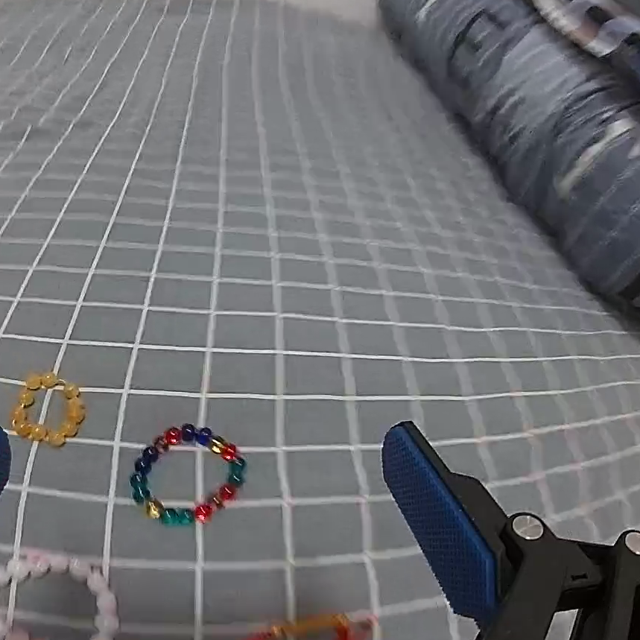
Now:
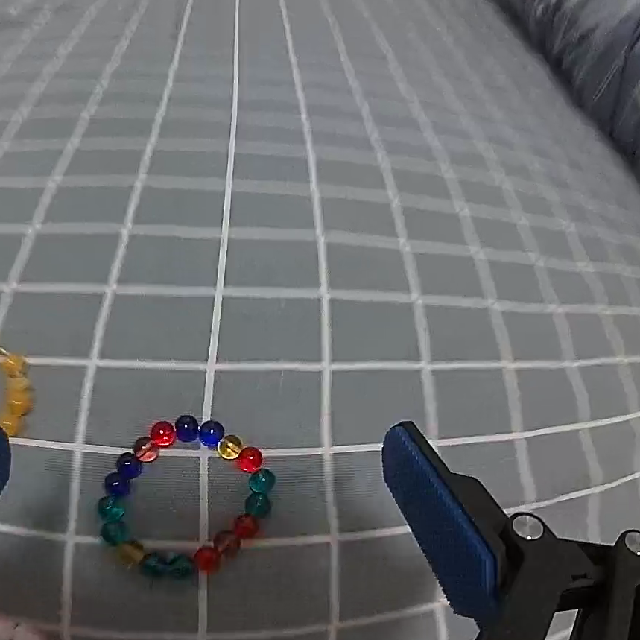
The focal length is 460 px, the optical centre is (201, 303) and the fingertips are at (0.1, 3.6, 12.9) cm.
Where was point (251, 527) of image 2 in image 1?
[230, 493]
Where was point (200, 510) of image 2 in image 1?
[197, 482]
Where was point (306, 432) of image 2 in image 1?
[266, 437]
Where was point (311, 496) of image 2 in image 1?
[270, 475]
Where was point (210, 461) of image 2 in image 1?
[203, 453]
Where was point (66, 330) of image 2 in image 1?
[107, 370]
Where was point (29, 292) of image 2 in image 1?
[79, 345]
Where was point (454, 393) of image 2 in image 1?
[372, 416]
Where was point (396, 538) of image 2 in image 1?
[332, 506]
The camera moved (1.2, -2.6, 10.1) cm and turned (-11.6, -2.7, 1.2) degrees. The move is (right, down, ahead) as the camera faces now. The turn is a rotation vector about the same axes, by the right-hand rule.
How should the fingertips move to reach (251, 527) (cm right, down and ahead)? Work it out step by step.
Same point in image 1: (230, 493)
Lens distortion: large, but it has little effect on this depth
With the camera's turn undone = (230, 493) rotated by (11.6, 2.7, -1.2) degrees = (252, 391)
Parallax in y = 391 − 527 = -136 px
Pixels from centre = 391 − 303 = 88 px
Depth = (focal length × move down − pixels from centre × move ahead) / parallax = (460 × (-2.6) − 88 × 10.1) / (-136) = (-1196 − 888.8) / (-136) = -2084.8 / (-136) = 15.3 cm
Right of the camera ≈ 1.8 cm
Down from the camera ≈ 8.2 cm
From the fingertips = (right, down, depth) − fingertips = (1.8, 8.2, 15.3) − (0.1, 3.6, 12.9) = (1.7, 4.6, 2.4) cm
Between the fingers? no
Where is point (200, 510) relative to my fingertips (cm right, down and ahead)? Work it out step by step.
Same point in image 1: (197, 482)
Lens distortion: large, but it has little effect on this depth
With the camera's turn undone = (197, 482) rotated by (11.6, 2.7, -1.2) degrees = (221, 381)
Parallax in y = 381 − 510 = -129 px
Pixels from centre = 381 − 303 = 78 px
Depth = (focal length × move down − pixels from centre × move ahead) / parallax = (460 × (-2.6) − 78 × 10.1) / (-129) = (-1196 − 787.8) / (-129) = -1983.8 / (-129) = 15.4 cm
Right of the camera ≈ -0.1 cm
Down from the camera ≈ 7.5 cm
From the fingertips = (right, down, depth) − fingertips = (-0.1, 7.5, 15.4) − (0.1, 3.6, 12.9) = (-0.2, 3.9, 2.5) cm
Between the fingers? no
